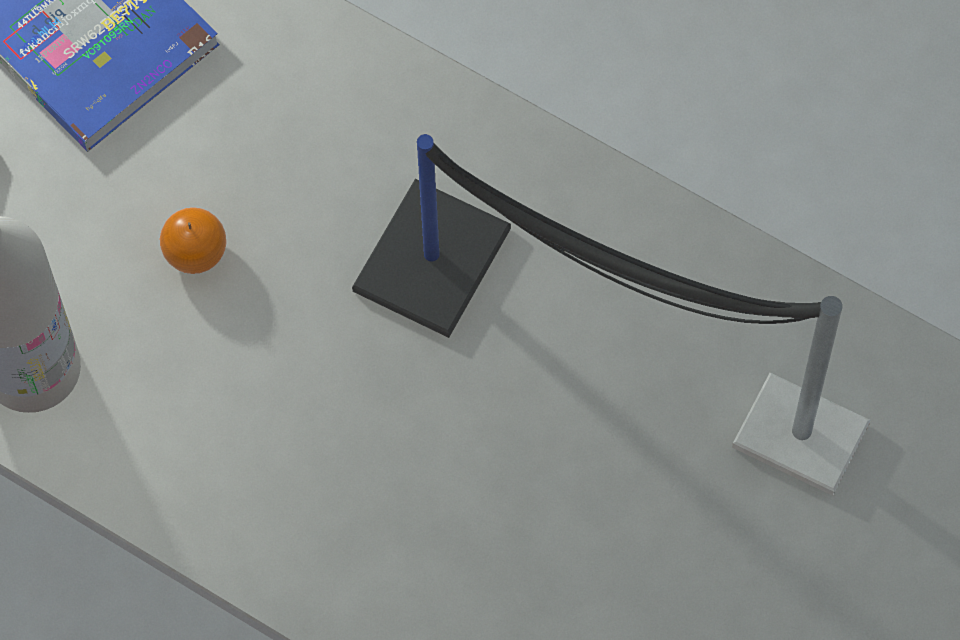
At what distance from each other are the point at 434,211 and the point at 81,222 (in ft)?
1.15

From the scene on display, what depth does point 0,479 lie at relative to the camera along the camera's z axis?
3528 millimetres

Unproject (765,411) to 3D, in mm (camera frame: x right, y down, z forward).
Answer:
(253, 81, 2860)

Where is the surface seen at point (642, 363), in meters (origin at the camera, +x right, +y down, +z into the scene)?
(0.146, 0.039, 2.894)

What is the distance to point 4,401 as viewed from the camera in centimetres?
287.0

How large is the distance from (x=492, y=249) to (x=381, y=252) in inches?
3.96

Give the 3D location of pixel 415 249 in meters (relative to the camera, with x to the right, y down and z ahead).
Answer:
(-0.058, -0.064, 2.922)

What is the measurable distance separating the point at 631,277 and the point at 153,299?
0.47m

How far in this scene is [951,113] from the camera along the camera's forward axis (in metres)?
3.69

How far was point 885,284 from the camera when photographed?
11.829 feet

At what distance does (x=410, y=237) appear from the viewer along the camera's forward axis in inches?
115.24

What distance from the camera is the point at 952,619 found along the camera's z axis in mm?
2801

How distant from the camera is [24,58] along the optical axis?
9.813ft

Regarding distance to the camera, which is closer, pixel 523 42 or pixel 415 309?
pixel 415 309

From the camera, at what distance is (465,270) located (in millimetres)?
2914

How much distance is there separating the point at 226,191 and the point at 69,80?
180 mm

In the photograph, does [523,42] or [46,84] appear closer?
[46,84]

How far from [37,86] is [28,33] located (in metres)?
0.06

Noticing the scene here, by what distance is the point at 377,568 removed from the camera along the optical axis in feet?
9.26

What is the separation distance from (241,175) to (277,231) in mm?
66
